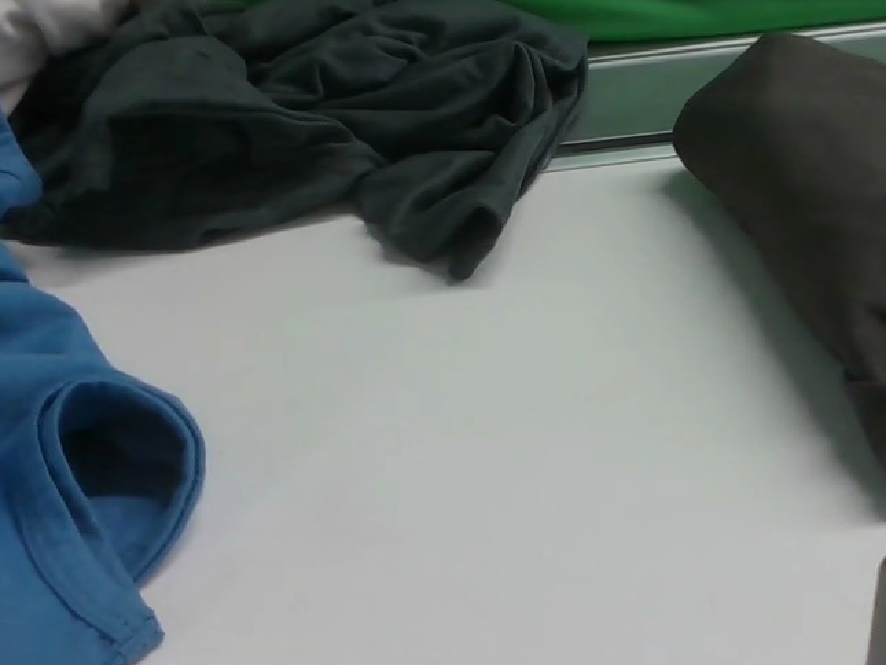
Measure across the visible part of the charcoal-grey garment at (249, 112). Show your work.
Physical size ≈ 22.9 cm
Edge pixels: (27, 94), (559, 138)
Size in pixels = √((559 - 27)² + (138 - 94)²) = 534 px
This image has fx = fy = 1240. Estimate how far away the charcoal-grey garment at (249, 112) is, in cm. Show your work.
Distance from the camera = focal length · physical size / size in pixels = 1240 · 22.9 / 534 = 53.2 cm
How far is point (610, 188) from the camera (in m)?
0.531
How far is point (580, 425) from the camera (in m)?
0.396
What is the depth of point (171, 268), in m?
0.497
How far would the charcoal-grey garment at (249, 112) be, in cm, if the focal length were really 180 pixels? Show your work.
Distance from the camera = focal length · physical size / size in pixels = 180 · 22.9 / 534 = 7.7 cm
